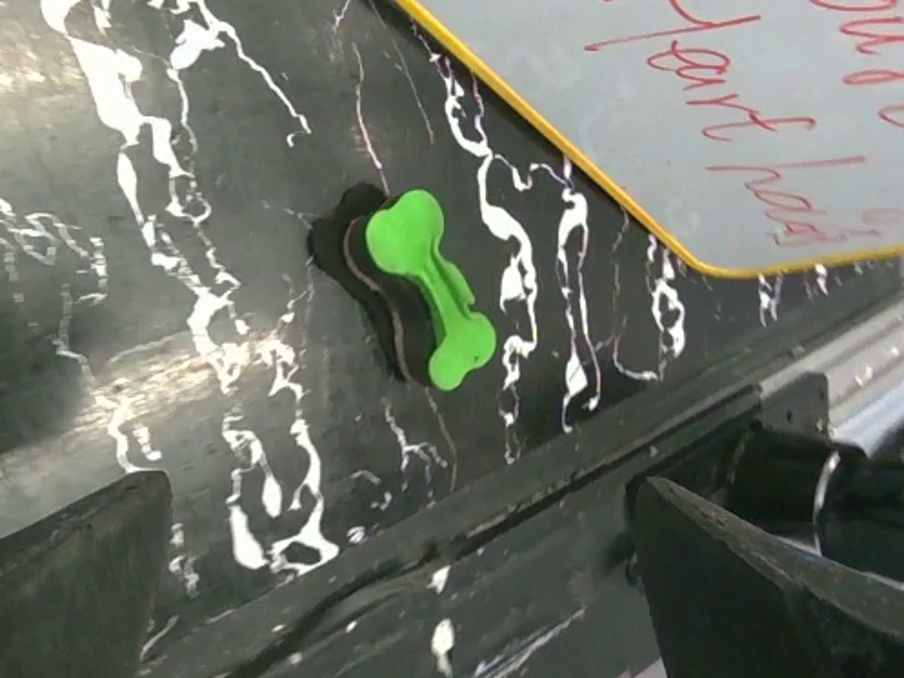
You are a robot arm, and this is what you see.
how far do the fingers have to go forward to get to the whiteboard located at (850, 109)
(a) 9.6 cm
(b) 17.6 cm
(b)
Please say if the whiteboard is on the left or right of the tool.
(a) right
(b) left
(a)
